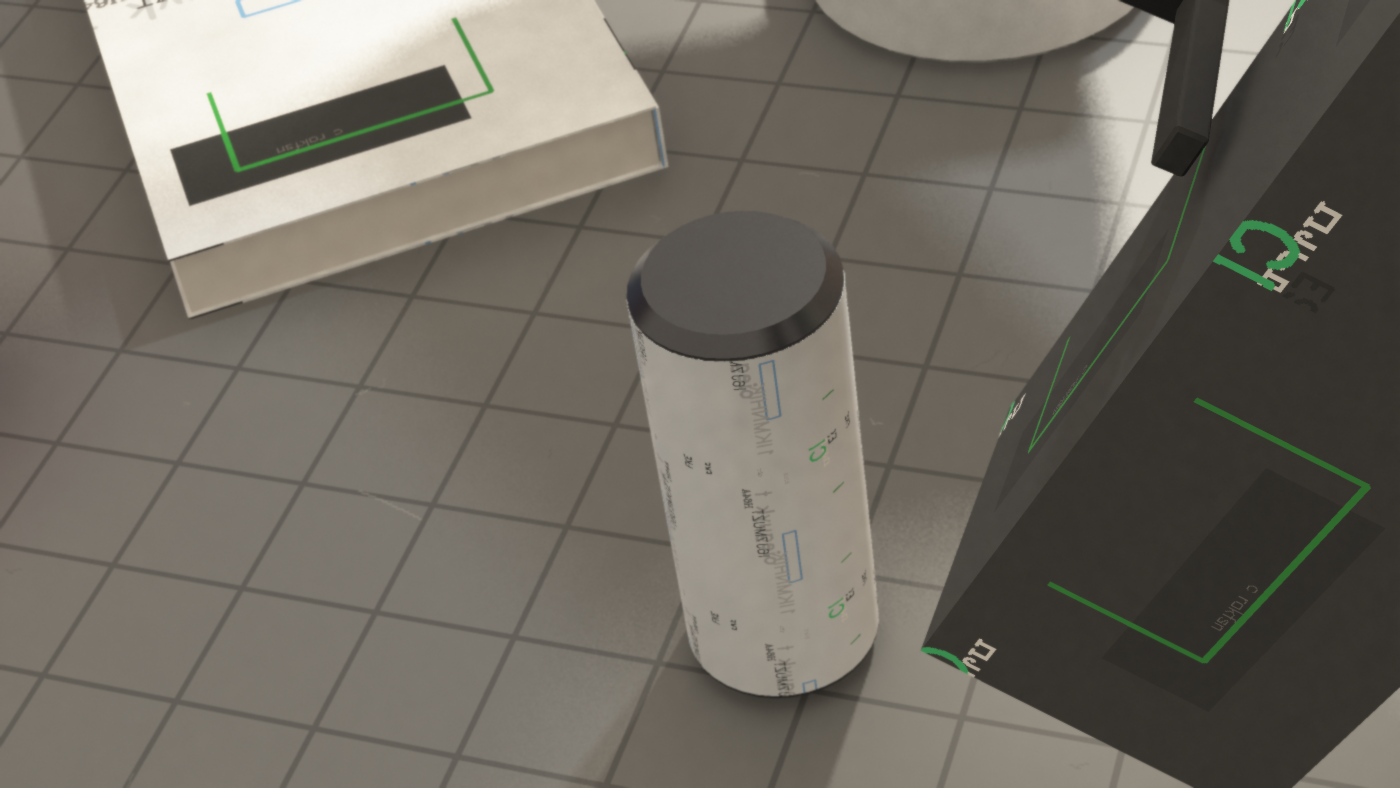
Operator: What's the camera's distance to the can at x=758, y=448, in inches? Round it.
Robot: About 24 inches.
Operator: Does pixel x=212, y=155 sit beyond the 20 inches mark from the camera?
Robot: Yes.
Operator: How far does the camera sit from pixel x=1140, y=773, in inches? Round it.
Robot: About 25 inches.
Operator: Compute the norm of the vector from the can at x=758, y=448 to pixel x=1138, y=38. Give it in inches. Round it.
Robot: About 13 inches.
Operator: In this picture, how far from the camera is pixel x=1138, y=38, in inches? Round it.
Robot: About 34 inches.
